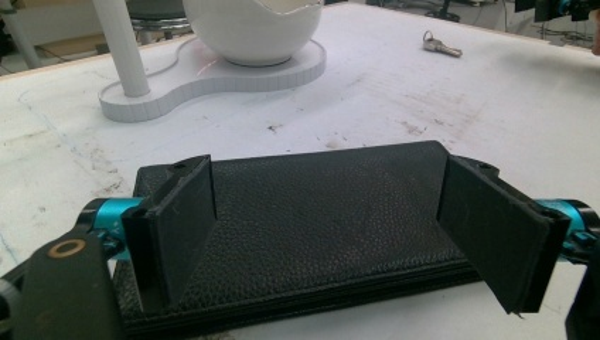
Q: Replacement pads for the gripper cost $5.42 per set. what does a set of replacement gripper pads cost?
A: $5.42 per set
Q: Give the 3D distance separating the surface at (113, 40) and the black wallet located at (312, 227). I need it in centimeters. Format: JSON
A: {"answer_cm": 20.7}
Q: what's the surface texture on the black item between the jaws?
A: It has a pebbled, leather-like grain.
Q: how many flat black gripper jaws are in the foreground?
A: There are two flat black gripper jaws in the foreground.
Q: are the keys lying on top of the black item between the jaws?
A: No, the keys are on the white table further back.
